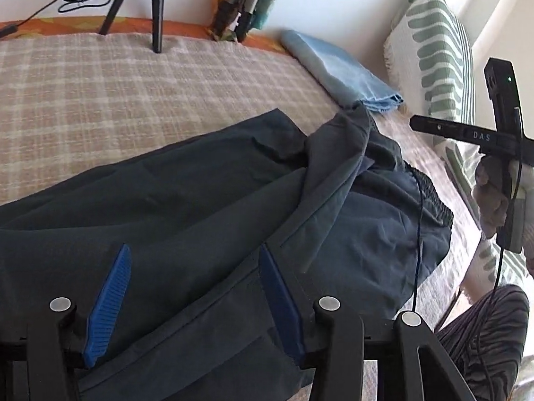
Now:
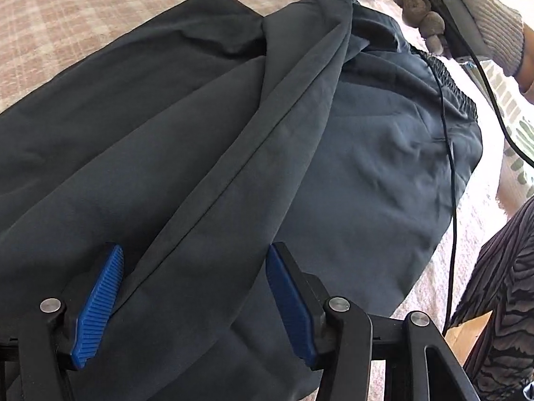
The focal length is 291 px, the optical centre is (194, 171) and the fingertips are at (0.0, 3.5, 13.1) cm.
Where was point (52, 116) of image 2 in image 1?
[168, 176]
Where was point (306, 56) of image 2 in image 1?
[334, 173]
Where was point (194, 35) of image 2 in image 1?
[261, 142]
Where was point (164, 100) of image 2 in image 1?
[241, 186]
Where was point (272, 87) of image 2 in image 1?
[310, 191]
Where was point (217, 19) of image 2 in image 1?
[277, 132]
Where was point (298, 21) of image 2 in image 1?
[329, 141]
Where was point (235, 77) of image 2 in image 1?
[287, 180]
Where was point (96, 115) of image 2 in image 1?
[198, 186]
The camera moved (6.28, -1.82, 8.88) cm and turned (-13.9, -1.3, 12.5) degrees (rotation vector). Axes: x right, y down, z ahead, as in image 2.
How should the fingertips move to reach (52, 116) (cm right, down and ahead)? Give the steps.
Same point in image 1: (168, 176)
Lens distortion: too large to triangulate
Depth by eye ≈ 15.7 cm
Right of the camera ≈ -8.5 cm
Down from the camera ≈ -3.3 cm
Offset = (right, down, depth) − fingertips = (-8.5, -3.3, 15.7) − (0.0, 3.5, 13.1) = (-8.5, -6.8, 2.6) cm
Would closing now pinch that exact spot? no
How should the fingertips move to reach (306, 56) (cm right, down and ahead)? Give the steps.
Same point in image 1: (334, 173)
Lens distortion: too large to triangulate
Depth by eye ≈ 15.8 cm
Right of the camera ≈ 6.8 cm
Down from the camera ≈ -7.0 cm
Offset = (right, down, depth) − fingertips = (6.8, -7.0, 15.8) − (0.0, 3.5, 13.1) = (6.8, -10.5, 2.7) cm
Would closing now pinch that exact spot? no
